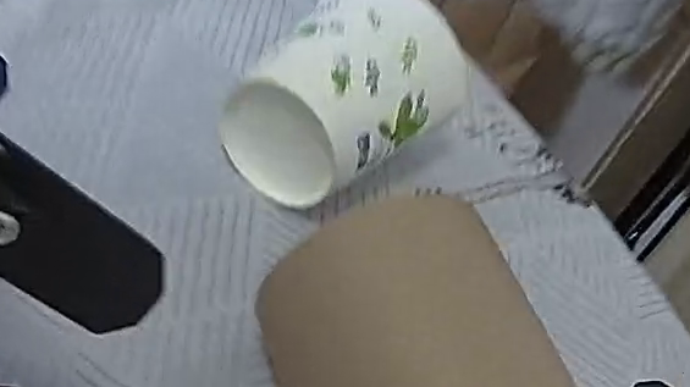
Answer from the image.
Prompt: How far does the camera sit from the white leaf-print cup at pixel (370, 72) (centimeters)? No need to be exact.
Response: 32cm from the camera.

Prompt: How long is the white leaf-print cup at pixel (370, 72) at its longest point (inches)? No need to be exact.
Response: It comes to about 4in.

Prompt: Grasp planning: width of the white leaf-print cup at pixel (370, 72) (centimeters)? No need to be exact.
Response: My estimate is 6cm.

